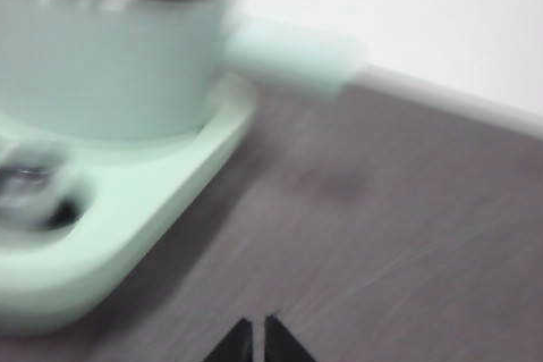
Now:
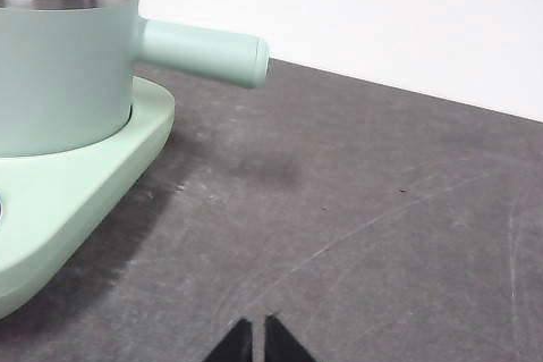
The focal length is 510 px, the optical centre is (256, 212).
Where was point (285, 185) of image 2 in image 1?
[341, 206]
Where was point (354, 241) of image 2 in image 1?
[408, 270]
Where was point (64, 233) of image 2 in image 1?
[133, 247]
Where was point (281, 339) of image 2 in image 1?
on the gripper
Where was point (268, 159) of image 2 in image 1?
[325, 178]
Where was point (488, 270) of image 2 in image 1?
out of view
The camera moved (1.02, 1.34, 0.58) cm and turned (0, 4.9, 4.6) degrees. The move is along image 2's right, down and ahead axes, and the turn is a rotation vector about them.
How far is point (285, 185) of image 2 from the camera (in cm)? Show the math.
Match in image 1: (341, 206)
Lens distortion: small
Corrected for the turn = (341, 206) rotated by (0, -4.9, -4.6) degrees = (296, 201)
Disparity in y = 201 − 185 = 16 px
Pixels from centre = 201 − 212 = -11 px
Depth = (focal length × move down − pixels from centre × move ahead) ÷ disparity = (510 × 1.34 − (-11) × 0.58) ÷ 16 = (683.4 − (-6.38)) ÷ 16 = 689.78 ÷ 16 = 43.1 cm
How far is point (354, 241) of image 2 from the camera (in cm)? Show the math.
Match in image 1: (408, 270)
Lens distortion: small
Corrected for the turn = (408, 270) rotated by (0, -4.9, -4.6) degrees = (366, 258)
Disparity in y = 258 − 241 = 17 px
Pixels from centre = 258 − 212 = 46 px
Depth = (focal length × move down − pixels from centre × move ahead) ÷ disparity = (510 × 1.34 − 46 × 0.58) ÷ 17 = (683.4 − 26.68) ÷ 17 = 656.72 ÷ 17 = 38.6 cm
